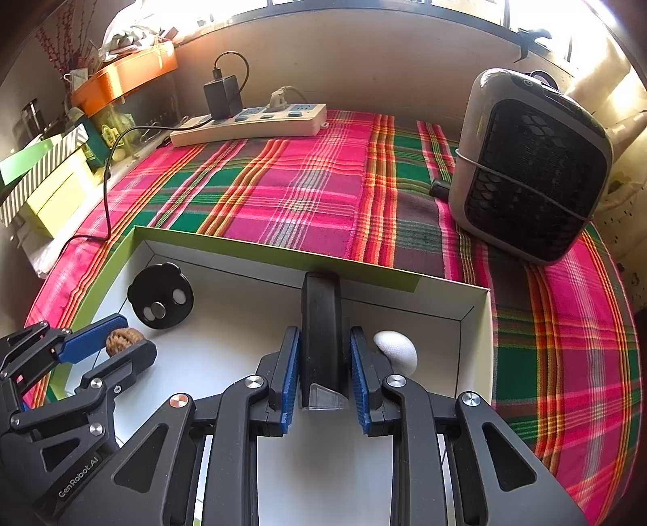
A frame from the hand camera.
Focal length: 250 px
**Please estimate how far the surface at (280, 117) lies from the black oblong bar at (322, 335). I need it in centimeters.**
29.7 cm

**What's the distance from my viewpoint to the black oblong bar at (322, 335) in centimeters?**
10.7 cm

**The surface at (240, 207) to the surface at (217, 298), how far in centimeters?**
9.2 cm

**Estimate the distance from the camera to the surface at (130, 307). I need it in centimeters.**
15.1 cm

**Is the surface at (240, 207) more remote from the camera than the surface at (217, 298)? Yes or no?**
yes

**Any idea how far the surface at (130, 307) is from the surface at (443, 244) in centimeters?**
24.5 cm

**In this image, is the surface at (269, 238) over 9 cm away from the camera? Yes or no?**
yes

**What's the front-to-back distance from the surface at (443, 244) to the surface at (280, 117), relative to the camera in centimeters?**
11.2 cm

